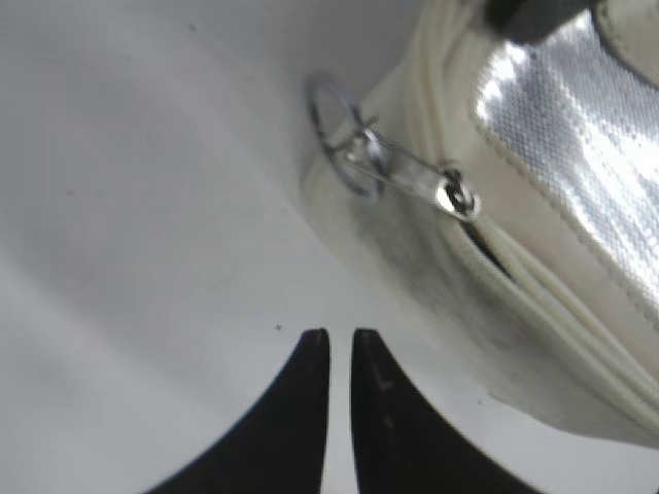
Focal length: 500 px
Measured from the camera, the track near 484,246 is 10 centimeters away.
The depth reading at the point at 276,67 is 23 centimeters.
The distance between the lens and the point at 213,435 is 22 centimeters.
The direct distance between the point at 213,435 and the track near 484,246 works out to 17 centimeters.
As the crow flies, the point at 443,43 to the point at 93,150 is 17 centimeters.
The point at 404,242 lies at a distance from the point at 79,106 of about 16 centimeters.
